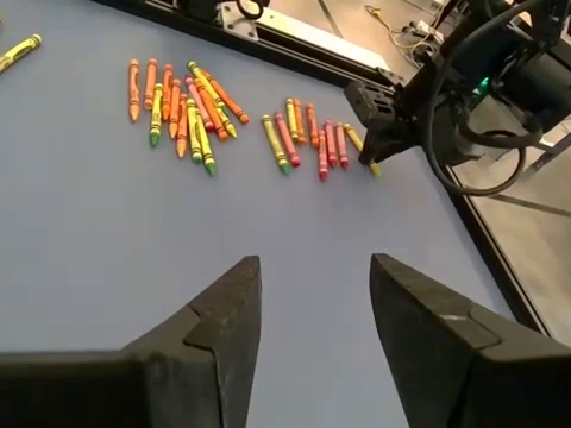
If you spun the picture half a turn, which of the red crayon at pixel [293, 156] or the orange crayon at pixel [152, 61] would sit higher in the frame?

the red crayon

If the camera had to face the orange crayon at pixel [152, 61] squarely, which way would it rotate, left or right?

left

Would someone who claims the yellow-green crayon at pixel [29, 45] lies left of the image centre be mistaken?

no

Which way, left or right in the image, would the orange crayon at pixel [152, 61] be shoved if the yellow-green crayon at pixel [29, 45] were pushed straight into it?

right

